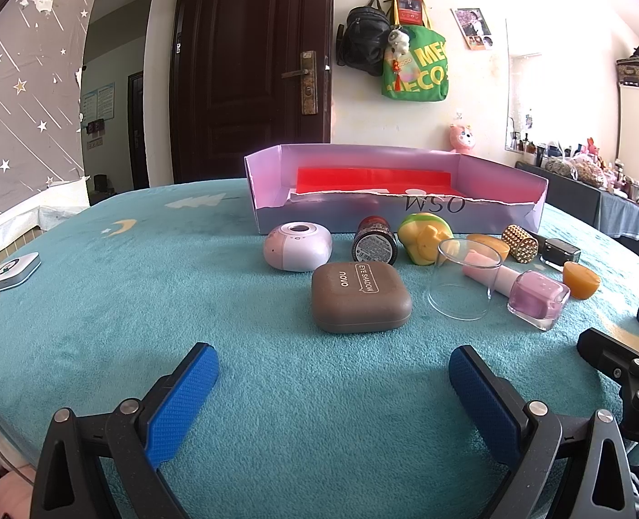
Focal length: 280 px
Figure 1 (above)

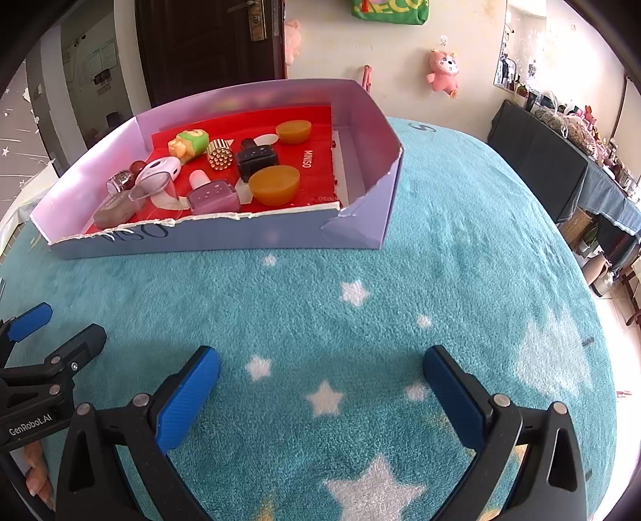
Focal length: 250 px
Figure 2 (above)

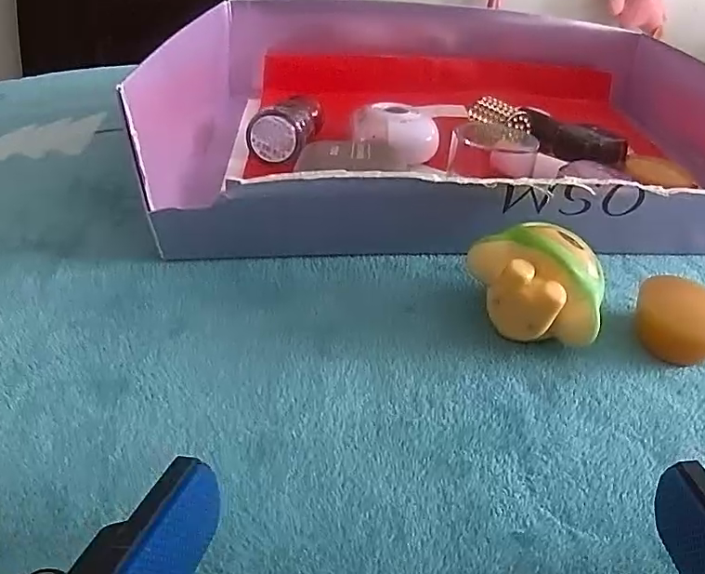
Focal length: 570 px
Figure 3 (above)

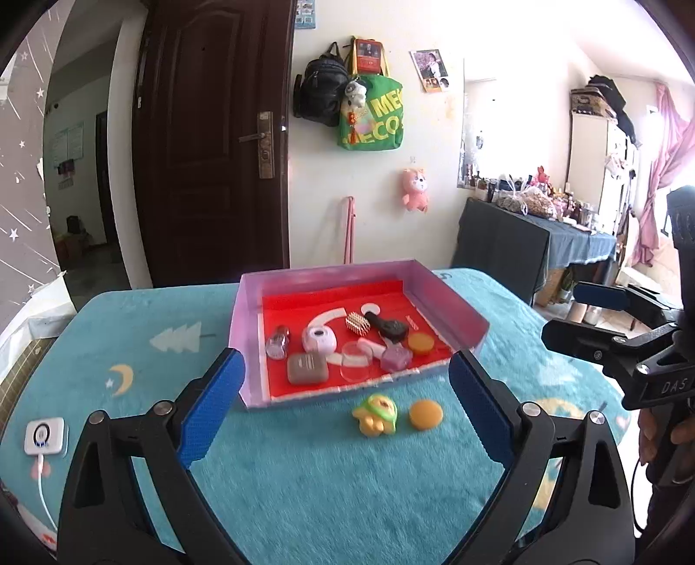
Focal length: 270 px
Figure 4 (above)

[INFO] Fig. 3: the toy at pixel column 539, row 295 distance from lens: 15.5 cm
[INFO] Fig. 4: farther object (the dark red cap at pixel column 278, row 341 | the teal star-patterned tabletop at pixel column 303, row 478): the dark red cap
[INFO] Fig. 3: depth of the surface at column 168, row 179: 21.7 cm
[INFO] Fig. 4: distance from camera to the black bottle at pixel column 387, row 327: 36.7 cm
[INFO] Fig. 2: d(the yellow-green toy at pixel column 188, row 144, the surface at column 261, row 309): 20.6 cm
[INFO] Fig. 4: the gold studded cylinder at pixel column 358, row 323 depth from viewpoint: 38.1 cm
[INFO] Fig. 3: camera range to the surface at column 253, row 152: 27.9 cm
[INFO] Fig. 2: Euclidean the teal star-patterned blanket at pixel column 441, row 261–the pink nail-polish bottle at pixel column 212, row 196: 15.4 cm
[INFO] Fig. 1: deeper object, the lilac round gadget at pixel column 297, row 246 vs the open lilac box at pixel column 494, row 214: the open lilac box
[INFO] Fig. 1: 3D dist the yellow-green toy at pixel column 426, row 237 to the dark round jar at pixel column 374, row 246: 3.4 cm
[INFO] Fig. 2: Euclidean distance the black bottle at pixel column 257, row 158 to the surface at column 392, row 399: 18.5 cm
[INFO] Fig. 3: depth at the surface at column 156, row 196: 19.8 cm
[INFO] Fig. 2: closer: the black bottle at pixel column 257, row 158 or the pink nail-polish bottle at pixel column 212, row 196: the pink nail-polish bottle
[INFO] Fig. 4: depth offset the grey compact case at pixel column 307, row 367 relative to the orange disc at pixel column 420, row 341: -5.3 cm
